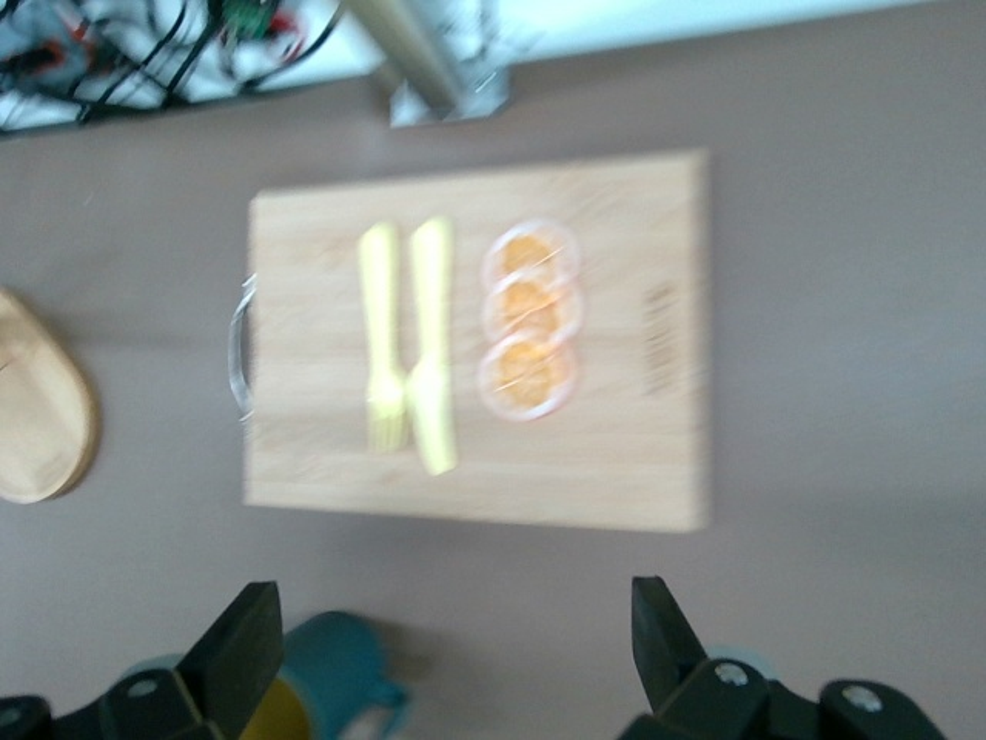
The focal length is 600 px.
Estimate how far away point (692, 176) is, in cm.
37.3
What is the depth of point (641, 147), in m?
0.397
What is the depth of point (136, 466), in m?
0.496
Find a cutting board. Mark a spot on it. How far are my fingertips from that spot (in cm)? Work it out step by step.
Where the fingertips would meet: at (457, 589), depth ≈ 16.4 cm
Cutting board: at (618, 461), depth ≈ 38.0 cm
Forward = object depth - fingertip depth = 38.0 - 16.4 = 21.6 cm
Right of the fingertips ≈ 8.8 cm
Down from the fingertips ≈ -0.3 cm
Straight-line distance = √(forward² + right² + down²) = √(21.6² + 8.8² + (-0.3)²) = 23.3 cm
